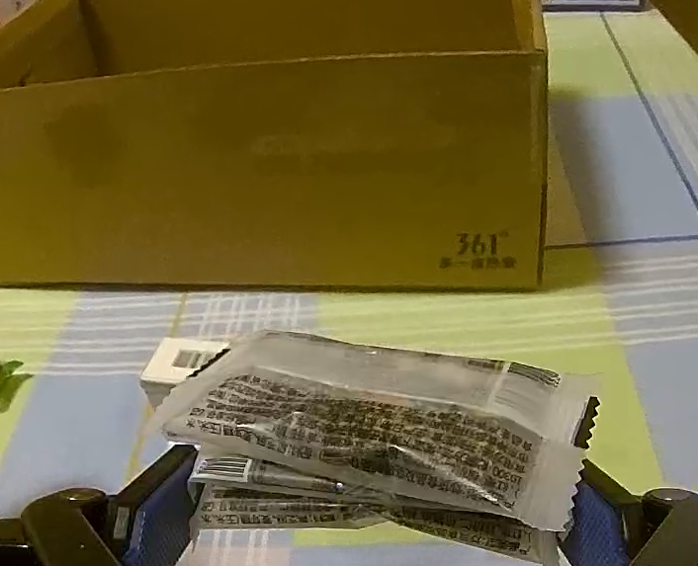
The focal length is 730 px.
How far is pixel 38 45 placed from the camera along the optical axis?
0.458 metres

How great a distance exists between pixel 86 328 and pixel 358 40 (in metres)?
0.273

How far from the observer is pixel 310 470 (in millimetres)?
123

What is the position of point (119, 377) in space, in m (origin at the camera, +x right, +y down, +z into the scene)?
(-0.115, 0.047, 0.355)

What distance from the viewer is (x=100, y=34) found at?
20.80 inches

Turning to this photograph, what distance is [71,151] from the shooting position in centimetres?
34.8

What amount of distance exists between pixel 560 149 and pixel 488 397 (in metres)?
0.374

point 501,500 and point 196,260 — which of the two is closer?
point 501,500

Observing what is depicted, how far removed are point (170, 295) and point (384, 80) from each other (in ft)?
0.583

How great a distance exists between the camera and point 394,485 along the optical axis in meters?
0.120

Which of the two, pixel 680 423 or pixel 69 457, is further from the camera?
pixel 69 457

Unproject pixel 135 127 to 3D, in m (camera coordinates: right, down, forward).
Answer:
(-0.100, -0.073, 0.333)

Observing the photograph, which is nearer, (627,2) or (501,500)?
(501,500)

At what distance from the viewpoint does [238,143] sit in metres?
0.331

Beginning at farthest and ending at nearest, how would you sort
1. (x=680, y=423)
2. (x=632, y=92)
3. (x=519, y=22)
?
(x=632, y=92) → (x=519, y=22) → (x=680, y=423)

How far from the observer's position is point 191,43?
1.730ft

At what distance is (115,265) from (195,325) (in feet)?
0.202

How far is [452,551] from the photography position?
10.26 inches

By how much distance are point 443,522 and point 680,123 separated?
44.5 centimetres

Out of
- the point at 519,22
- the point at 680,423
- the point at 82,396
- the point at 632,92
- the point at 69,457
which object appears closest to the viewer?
the point at 680,423

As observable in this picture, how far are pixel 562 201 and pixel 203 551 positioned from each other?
282mm

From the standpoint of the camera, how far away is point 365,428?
0.407ft

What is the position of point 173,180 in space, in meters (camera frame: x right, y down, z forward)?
(-0.085, -0.050, 0.350)
